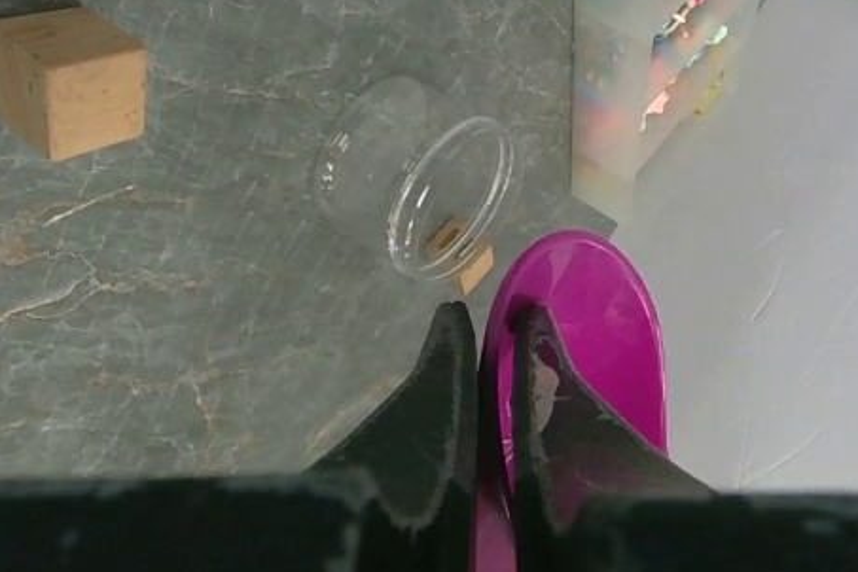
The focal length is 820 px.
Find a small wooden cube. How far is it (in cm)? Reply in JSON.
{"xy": [69, 63], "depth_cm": 21.4}
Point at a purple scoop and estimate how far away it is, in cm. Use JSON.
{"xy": [571, 277], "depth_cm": 14.3}
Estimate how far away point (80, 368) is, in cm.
31.9
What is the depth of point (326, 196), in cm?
39.5
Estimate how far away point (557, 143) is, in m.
0.605
